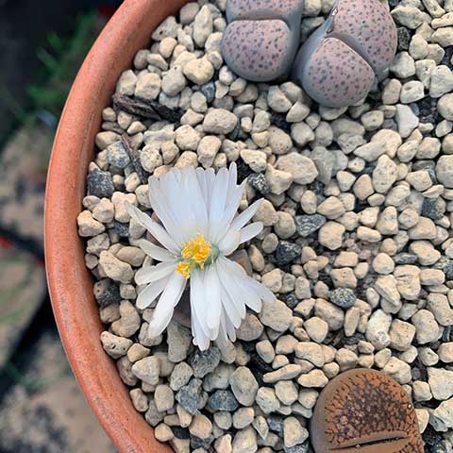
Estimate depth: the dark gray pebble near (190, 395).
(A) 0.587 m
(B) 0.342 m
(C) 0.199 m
(C) 0.199 m
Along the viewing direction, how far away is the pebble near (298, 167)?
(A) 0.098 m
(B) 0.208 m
(B) 0.208 m
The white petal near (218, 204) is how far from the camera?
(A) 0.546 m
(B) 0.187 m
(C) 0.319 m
(B) 0.187 m
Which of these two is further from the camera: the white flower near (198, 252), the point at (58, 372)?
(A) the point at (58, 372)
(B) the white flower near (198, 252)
(A) the point at (58, 372)
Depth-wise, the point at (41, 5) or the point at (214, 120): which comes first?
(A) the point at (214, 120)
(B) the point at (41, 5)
(A) the point at (214, 120)
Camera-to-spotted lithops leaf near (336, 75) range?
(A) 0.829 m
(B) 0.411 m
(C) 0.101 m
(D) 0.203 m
(D) 0.203 m
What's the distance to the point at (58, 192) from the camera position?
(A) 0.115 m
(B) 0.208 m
(B) 0.208 m
